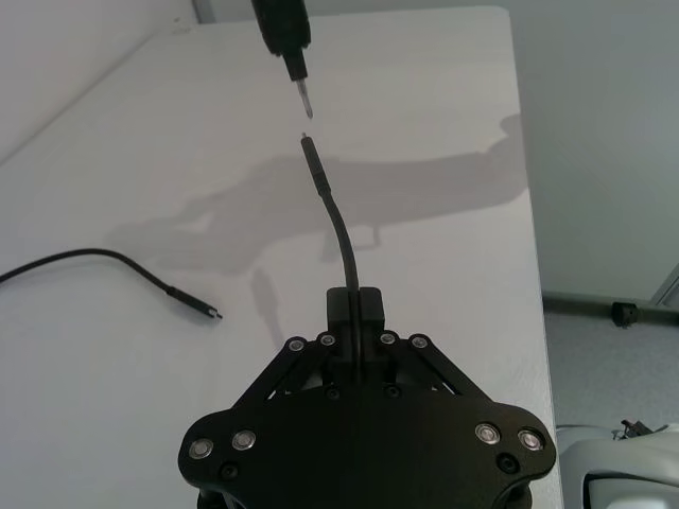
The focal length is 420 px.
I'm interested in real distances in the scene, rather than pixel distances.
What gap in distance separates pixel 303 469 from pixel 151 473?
15.5 cm

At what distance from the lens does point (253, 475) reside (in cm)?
9.4

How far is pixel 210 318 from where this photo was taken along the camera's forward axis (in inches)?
10.33

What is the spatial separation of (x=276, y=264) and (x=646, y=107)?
77.4 cm

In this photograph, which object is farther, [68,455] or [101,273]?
[101,273]

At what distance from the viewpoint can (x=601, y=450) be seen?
666 mm

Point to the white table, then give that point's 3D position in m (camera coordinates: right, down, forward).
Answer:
(445, 128), at (0.093, -0.111, 0.362)

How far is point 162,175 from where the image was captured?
0.376 metres

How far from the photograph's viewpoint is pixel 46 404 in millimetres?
241

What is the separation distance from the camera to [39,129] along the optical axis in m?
0.499

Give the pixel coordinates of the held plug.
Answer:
[309, 154]

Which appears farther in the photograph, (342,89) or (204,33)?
(204,33)

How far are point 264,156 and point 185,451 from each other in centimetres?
30.4

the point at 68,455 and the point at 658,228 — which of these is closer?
the point at 68,455

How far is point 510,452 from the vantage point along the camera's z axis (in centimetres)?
9.8

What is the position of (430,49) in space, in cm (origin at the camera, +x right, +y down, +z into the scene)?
(10.5, -23.8, 47.7)

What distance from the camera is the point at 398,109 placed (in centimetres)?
39.4

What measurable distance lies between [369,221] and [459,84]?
210mm

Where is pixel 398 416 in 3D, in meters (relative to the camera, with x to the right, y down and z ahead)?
(0.016, 0.042, 0.108)
